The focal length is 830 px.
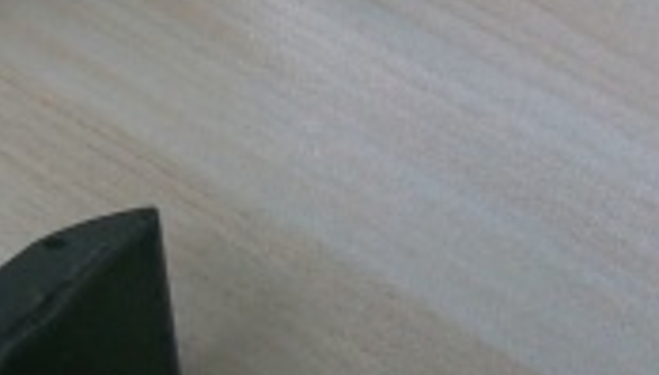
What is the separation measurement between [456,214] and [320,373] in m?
0.026

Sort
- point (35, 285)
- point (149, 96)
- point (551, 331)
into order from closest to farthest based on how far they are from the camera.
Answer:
point (35, 285)
point (551, 331)
point (149, 96)

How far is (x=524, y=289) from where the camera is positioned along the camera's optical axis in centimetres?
10.0

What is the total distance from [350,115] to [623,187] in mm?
39

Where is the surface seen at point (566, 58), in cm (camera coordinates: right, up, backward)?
(3.4, 1.8, -11.4)

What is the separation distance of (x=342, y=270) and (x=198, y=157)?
2.6 cm

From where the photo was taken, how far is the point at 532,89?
0.113 metres

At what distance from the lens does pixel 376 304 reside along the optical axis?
10.2cm

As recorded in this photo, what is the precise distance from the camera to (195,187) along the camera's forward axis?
11.5 cm

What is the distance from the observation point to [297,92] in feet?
0.390

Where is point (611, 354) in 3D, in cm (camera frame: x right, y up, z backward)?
(3.3, -2.0, -9.4)

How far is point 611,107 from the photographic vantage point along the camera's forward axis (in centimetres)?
10.9

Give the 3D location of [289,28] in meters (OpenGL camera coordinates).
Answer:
(-0.005, 0.023, -0.124)

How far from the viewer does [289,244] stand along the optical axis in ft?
0.355

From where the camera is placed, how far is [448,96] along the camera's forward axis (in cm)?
11.4

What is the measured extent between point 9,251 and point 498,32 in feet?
0.234

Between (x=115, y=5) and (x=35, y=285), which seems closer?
(x=35, y=285)

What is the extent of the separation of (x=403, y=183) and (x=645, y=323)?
0.036m

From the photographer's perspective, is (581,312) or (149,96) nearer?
(581,312)

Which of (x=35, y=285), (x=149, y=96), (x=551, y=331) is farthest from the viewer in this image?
(x=149, y=96)

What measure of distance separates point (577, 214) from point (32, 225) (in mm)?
71

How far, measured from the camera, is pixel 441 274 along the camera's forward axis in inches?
4.03
